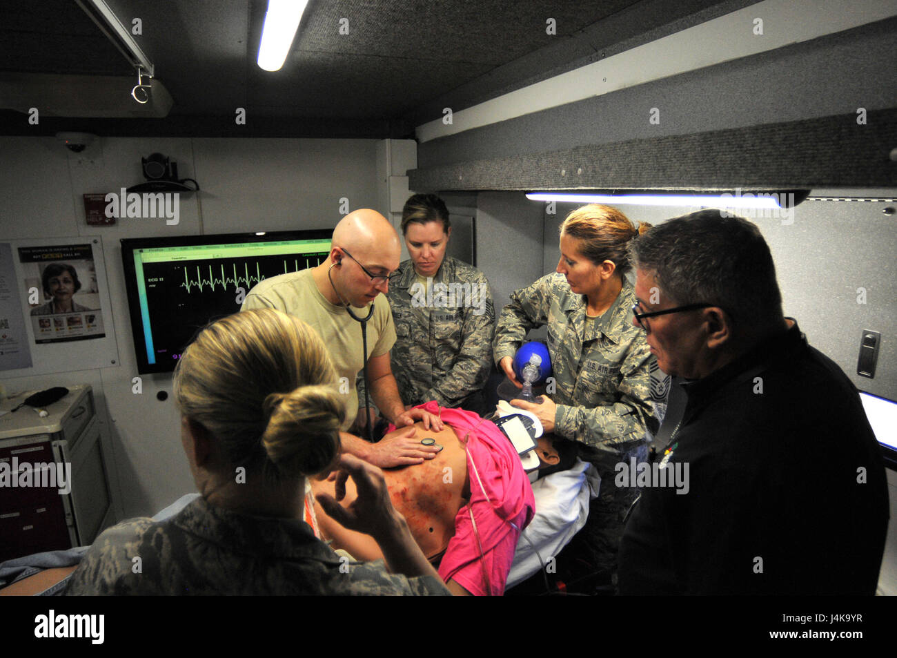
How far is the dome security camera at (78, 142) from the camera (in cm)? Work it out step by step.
Edges: (56, 137), (94, 139)
True size: about 21.9 cm
Apparent size = sqrt((94 - 56)^2 + (139 - 137)^2) = 38 px
Focal length: about 470 px
Distance from the camera = focal length * true size / apparent size = 470 * 21.9 / 38 = 270.9 cm
